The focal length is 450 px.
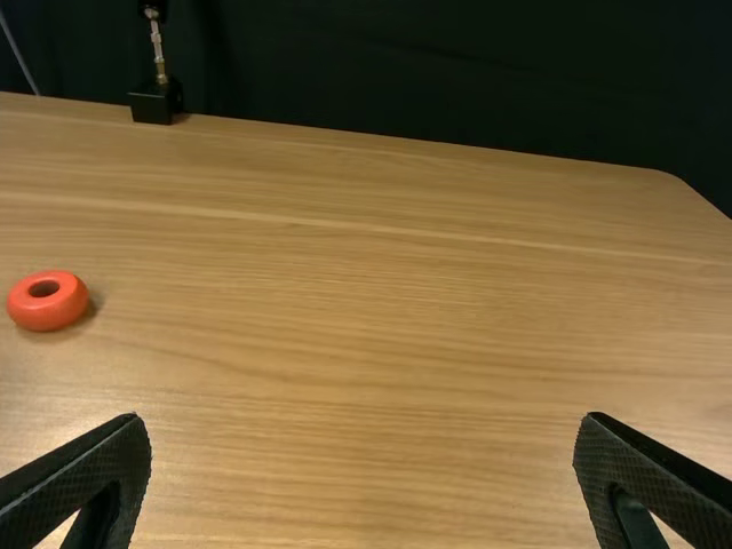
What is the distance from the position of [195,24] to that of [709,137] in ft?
2.500

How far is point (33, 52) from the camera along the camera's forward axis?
633mm

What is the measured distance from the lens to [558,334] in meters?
0.333

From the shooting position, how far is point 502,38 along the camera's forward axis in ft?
1.949

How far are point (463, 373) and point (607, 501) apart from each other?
0.213 meters

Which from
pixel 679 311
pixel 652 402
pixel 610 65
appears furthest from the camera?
pixel 610 65

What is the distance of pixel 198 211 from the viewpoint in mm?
403

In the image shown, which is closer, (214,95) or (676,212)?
(676,212)

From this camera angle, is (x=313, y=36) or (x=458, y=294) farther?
(x=313, y=36)

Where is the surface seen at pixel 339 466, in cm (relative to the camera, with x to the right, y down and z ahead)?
(-1.0, 10.0, 23.2)

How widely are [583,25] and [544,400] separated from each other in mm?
537

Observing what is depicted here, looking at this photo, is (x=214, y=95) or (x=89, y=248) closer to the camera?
(x=89, y=248)

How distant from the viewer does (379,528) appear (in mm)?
210

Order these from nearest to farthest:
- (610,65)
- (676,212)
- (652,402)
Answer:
(652,402) < (676,212) < (610,65)

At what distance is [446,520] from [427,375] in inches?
3.55

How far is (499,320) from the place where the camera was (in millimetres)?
337

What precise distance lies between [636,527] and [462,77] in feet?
2.121

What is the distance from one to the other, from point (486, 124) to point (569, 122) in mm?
121

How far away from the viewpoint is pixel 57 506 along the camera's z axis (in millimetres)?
69

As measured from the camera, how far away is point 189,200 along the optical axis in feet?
1.362

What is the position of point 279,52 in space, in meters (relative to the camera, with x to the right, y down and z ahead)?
(-0.111, -0.317, 0.623)

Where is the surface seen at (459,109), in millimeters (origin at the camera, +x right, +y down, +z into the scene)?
(148, -247, 653)

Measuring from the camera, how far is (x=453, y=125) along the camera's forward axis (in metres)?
0.667
